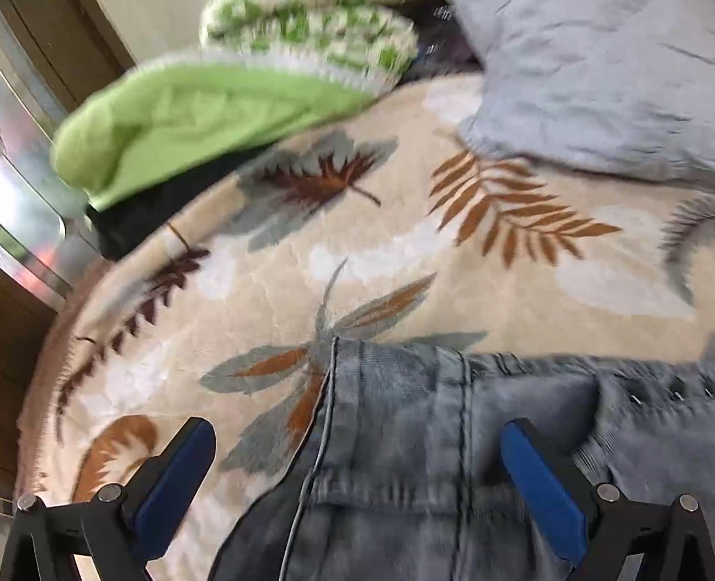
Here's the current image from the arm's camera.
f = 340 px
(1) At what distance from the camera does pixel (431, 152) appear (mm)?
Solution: Relative to the camera, pixel (431, 152) sits at a depth of 281 millimeters.
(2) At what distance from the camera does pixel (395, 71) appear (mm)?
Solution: Relative to the camera, pixel (395, 71) sits at a depth of 310 millimeters.
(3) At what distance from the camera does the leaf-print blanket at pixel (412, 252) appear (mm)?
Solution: Relative to the camera, the leaf-print blanket at pixel (412, 252) sits at a depth of 224 millimeters.
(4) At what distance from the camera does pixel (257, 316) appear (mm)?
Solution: Relative to the camera, pixel (257, 316) sits at a depth of 229 millimeters.
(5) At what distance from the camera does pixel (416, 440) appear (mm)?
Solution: Relative to the camera, pixel (416, 440) sits at a depth of 148 millimeters.
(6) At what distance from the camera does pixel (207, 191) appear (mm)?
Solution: Relative to the camera, pixel (207, 191) sits at a depth of 289 millimeters.
